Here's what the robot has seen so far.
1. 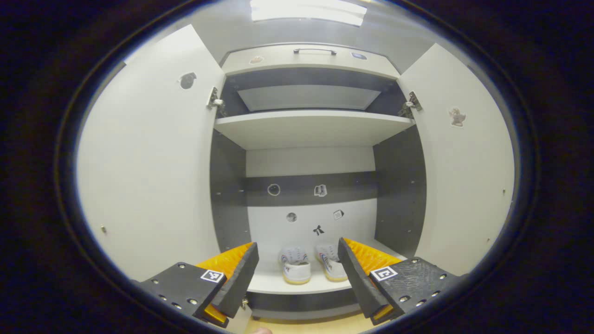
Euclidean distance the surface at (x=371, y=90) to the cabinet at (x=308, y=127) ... 31.3 cm
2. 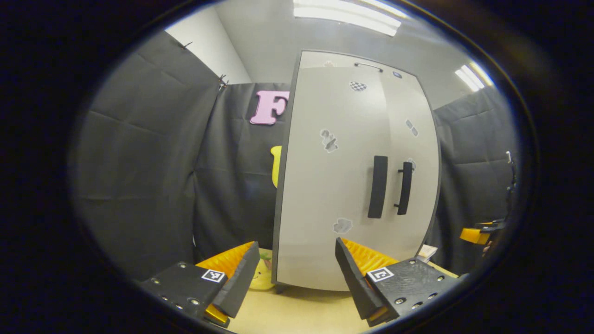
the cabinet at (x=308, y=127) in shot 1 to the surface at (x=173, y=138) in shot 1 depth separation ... 19.9 cm
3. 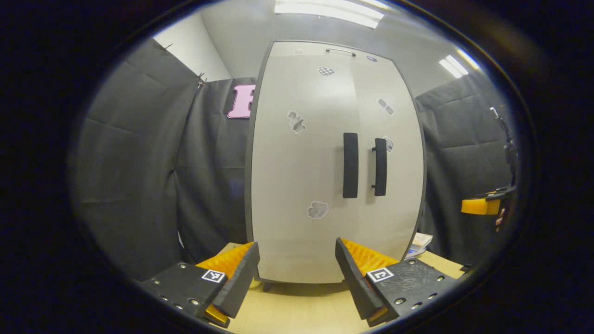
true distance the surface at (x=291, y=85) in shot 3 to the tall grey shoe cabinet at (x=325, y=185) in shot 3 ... 31.8 cm
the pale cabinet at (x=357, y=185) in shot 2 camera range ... 32.7 cm
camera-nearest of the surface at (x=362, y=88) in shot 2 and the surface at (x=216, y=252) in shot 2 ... the surface at (x=362, y=88) in shot 2
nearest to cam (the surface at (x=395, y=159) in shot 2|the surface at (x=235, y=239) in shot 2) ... the surface at (x=395, y=159) in shot 2
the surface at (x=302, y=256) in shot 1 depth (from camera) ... 39.2 cm
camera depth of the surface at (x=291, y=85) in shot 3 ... 35.3 cm
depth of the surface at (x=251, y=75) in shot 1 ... 30.1 cm
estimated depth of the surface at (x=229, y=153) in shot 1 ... 39.8 cm
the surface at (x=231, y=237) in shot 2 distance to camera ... 85.2 cm
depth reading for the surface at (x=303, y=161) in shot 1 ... 54.9 cm
